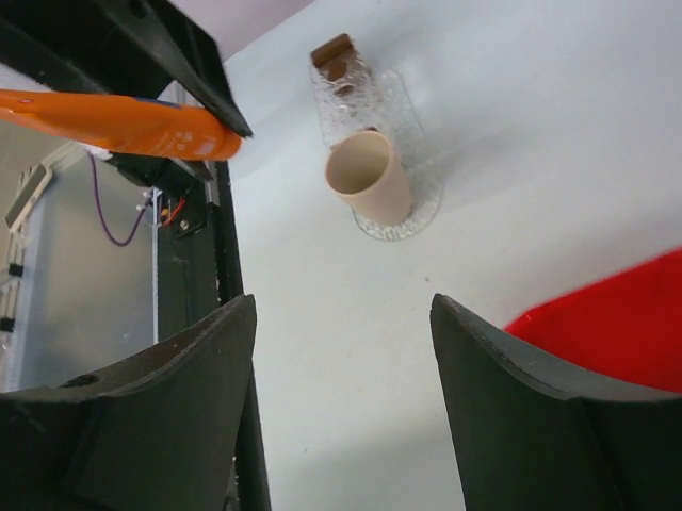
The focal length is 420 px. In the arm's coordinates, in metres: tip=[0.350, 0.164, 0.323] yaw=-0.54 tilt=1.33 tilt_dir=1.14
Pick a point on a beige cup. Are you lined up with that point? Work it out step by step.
Beige cup: pixel (366, 175)
Spot straight below the gripper: (473, 390)
Gap right in the picture ≈ -0.087 m
Gap up in the picture ≈ 0.246 m
Picture right, in the arm's axes = (cos(yaw), sin(yaw)) = (cos(-0.54), sin(-0.54)) = (0.858, -0.514)
Picture up, in the arm's axes = (-sin(yaw), cos(yaw)) = (0.514, 0.858)
Move = gap right * picture right + gap up * picture up = -0.087 * (0.858, -0.514) + 0.246 * (0.514, 0.858) = (0.052, 0.256) m
Target = tip + move = (0.350, 0.164) + (0.052, 0.256) = (0.402, 0.420) m
Length of the move = sqrt(0.052^2 + 0.256^2) = 0.261 m
Lined up (within 0.02 m)? 0.261 >= 0.02, so no
